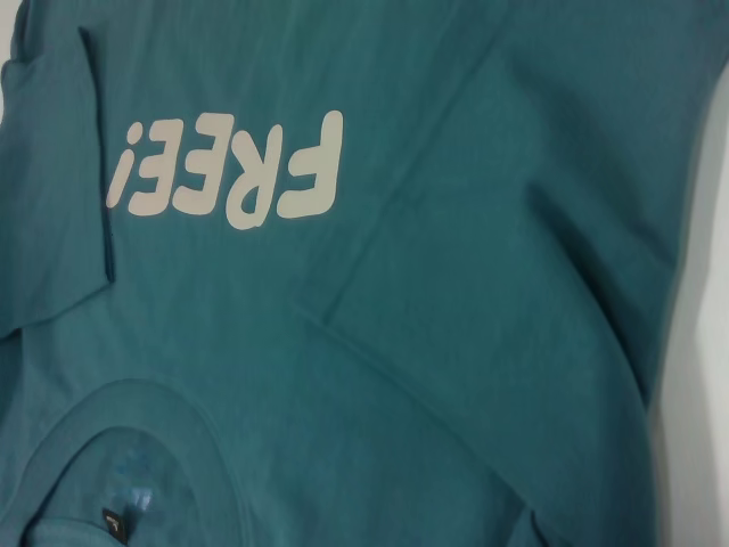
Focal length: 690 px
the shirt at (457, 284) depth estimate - 24.8 cm
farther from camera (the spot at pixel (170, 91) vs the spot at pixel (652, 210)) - the spot at pixel (170, 91)
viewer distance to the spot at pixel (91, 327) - 38.7 cm
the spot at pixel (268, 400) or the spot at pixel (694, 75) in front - the spot at pixel (694, 75)
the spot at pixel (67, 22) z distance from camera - 47.8 cm
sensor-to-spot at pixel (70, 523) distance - 35.8 cm
